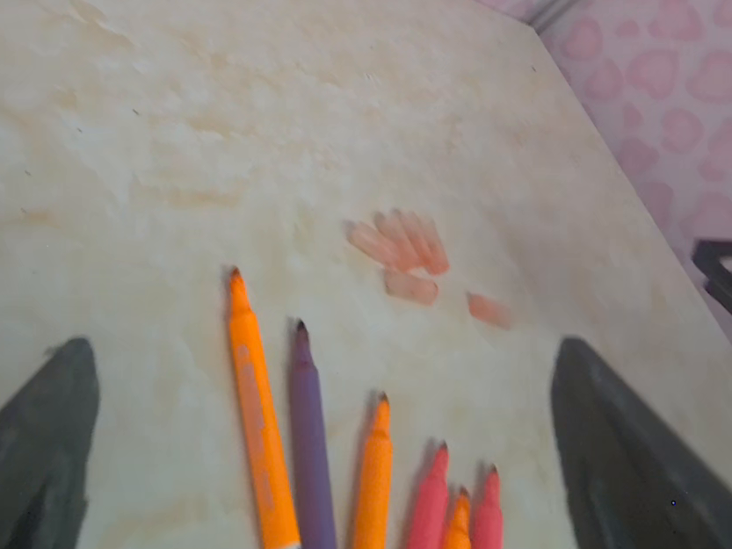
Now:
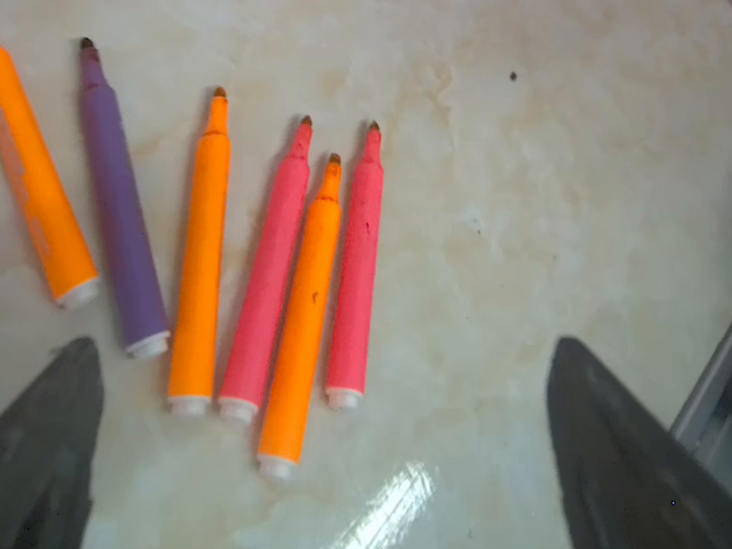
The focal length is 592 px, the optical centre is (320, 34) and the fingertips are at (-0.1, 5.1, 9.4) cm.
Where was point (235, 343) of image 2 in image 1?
out of view
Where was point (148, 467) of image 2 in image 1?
out of view
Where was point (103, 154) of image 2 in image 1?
[307, 428]
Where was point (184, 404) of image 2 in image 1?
out of view
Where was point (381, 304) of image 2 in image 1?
out of view
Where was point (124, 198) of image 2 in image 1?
[319, 475]
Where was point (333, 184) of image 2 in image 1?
[463, 517]
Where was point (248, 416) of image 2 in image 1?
out of view
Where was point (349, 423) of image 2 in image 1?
out of view
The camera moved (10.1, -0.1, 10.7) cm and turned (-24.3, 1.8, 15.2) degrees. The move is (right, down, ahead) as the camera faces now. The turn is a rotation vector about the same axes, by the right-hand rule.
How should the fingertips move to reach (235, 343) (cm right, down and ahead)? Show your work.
Match in image 1: out of view, so can't triangulate
Depth ≈ 22.6 cm
Right of the camera ≈ -3.2 cm
Down from the camera ≈ 11.0 cm
From the fingertips = (right, down, depth) - fingertips = (-3.2, 11.0, 22.6) - (-0.1, 5.1, 9.4) = (-3.1, 5.9, 13.2) cm
Between the fingers? no
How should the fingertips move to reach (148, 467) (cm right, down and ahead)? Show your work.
Match in image 1: out of view, so can't triangulate
Depth ≈ 20.1 cm
Right of the camera ≈ -5.8 cm
Down from the camera ≈ 13.8 cm
From the fingertips = (right, down, depth) - fingertips = (-5.8, 13.8, 20.1) - (-0.1, 5.1, 9.4) = (-5.7, 8.7, 10.7) cm
Between the fingers? no
